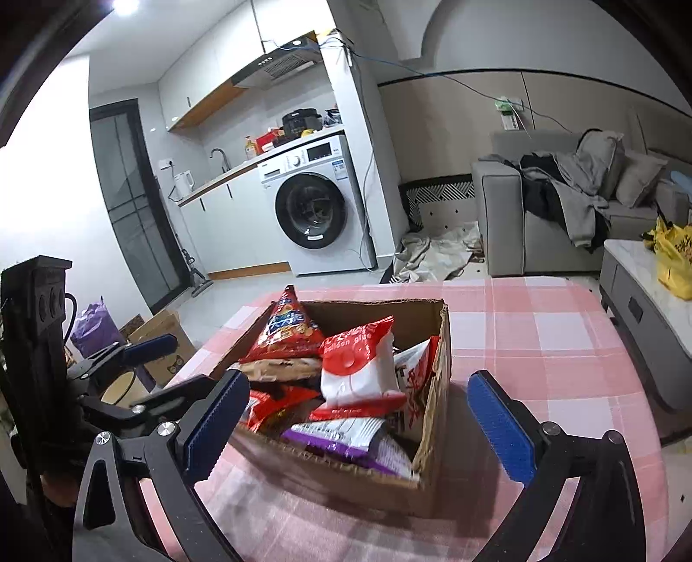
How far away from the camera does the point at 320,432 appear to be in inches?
6.15

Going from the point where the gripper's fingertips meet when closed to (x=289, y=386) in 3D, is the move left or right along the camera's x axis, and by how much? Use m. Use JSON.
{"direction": "left", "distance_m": 0.063}

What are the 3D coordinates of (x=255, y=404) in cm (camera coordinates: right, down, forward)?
(-8.5, 8.8, 19.6)

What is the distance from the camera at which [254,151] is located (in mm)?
2058

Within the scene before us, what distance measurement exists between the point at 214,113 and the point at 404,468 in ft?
10.664

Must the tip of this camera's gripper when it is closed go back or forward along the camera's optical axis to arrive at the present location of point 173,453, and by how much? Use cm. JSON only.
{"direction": "back", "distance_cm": 7.7}

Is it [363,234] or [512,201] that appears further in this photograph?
[363,234]

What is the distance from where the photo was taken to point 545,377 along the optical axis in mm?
250

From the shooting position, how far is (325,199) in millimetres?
1979

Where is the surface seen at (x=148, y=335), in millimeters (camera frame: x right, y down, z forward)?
(-1169, 207, 1132)

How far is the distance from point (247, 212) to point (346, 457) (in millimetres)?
2381

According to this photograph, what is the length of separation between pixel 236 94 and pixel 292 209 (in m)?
1.485

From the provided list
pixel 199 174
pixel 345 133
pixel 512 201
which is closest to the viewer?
pixel 512 201

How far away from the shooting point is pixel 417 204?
2276 millimetres

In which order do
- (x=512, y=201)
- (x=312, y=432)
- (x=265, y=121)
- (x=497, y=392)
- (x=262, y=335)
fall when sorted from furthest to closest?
(x=265, y=121) > (x=512, y=201) > (x=262, y=335) > (x=312, y=432) > (x=497, y=392)

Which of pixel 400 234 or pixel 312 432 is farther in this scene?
pixel 400 234

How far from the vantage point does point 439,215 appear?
2246 millimetres

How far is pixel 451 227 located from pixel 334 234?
3.460ft

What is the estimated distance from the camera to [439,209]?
221.1 cm

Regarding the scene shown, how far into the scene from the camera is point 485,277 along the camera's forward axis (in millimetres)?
1681

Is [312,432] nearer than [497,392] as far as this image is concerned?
No

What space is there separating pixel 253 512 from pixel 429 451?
20.9cm

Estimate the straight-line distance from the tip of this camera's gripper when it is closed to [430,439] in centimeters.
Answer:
6.1

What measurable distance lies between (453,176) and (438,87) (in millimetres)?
818

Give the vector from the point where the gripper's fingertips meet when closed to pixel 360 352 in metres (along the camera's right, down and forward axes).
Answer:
(0.001, 0.001, 0.054)

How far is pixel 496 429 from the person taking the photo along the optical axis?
77mm

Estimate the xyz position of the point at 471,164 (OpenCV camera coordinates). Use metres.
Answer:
(0.933, -1.102, 1.847)
